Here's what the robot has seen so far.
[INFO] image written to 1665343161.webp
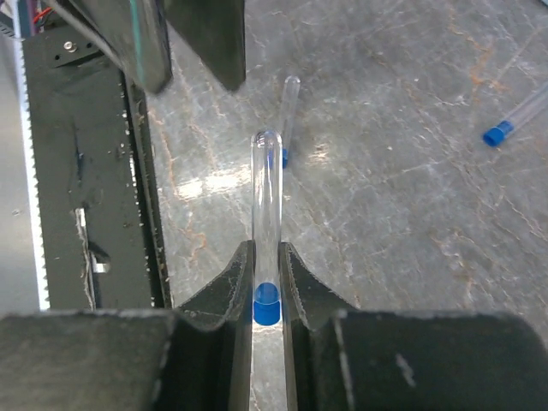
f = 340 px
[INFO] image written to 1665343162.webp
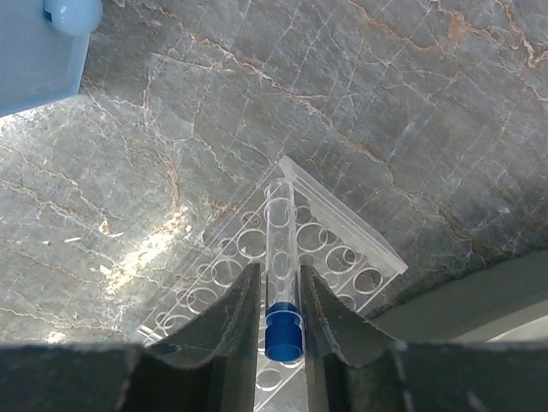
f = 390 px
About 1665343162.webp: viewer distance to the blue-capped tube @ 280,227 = 15.8 cm
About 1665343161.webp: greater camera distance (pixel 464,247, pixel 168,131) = pixel 168,131
